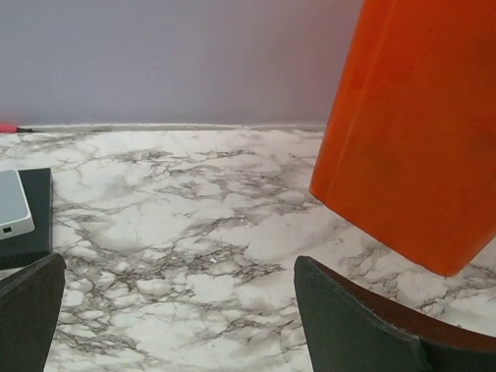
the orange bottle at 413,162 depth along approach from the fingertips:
25.4 cm.
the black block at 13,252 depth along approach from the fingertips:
16.7 cm.
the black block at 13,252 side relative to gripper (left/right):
Left.
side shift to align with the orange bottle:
Right 26.1 cm.
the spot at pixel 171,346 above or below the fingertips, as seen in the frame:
Below.
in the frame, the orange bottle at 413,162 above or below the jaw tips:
Above.
